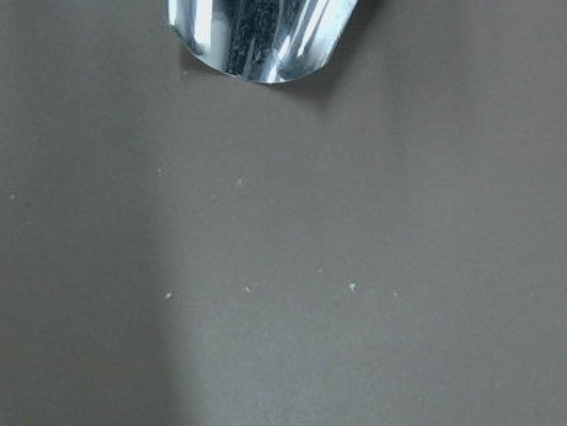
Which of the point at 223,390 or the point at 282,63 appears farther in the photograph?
the point at 223,390

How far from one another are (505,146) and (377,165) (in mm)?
57

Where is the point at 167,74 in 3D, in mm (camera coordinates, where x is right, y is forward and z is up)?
(-50, 291, 60)

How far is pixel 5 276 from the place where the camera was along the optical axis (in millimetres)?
300

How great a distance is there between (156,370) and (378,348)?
0.101 meters

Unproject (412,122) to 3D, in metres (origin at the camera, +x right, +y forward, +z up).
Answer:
(0.056, 0.294, 0.040)

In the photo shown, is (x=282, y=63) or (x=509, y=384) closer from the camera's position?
(x=282, y=63)

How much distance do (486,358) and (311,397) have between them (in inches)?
3.17

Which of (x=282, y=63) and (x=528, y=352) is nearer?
(x=282, y=63)

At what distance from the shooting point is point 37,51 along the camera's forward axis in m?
0.289

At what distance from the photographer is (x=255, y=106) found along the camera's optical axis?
0.960 feet

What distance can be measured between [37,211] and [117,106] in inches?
2.31

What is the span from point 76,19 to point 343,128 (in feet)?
0.412

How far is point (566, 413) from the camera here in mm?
311

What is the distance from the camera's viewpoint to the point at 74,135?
29.3cm

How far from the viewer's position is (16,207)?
0.296 meters

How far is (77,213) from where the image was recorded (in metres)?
0.297

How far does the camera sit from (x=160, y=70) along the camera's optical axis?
0.290 meters

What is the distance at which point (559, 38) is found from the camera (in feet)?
0.954

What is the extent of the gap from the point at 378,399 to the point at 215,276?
3.63 inches

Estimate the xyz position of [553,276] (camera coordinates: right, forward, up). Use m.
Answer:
(0.120, 0.303, -0.028)
